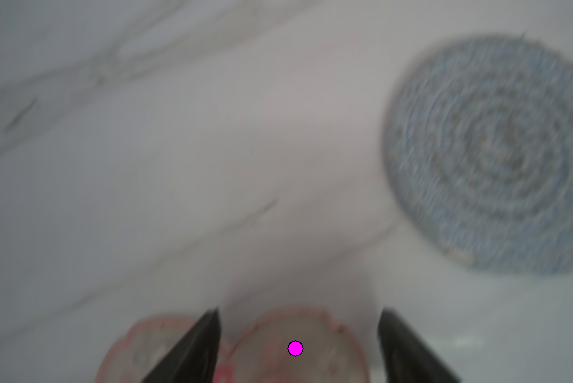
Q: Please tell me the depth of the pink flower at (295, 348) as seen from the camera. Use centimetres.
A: 10.0 centimeters
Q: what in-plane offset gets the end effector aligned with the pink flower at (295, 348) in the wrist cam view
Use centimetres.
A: 0.2 centimeters to the left, 1.4 centimeters down
